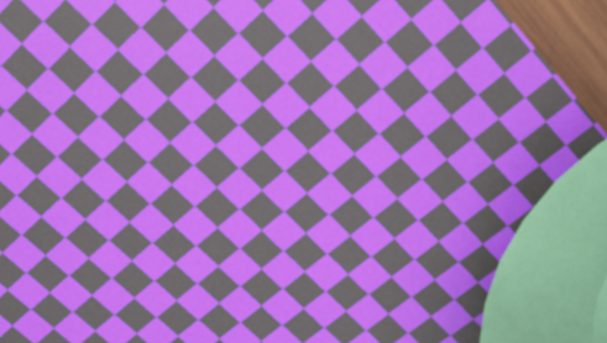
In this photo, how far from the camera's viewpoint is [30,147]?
201 millimetres

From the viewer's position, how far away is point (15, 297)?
0.220 meters

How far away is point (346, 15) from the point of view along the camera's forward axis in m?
0.179

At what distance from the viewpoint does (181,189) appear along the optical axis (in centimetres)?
20.1

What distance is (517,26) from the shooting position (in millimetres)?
177

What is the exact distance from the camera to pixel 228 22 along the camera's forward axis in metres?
0.183

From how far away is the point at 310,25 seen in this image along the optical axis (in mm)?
181

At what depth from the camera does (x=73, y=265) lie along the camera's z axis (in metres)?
0.214
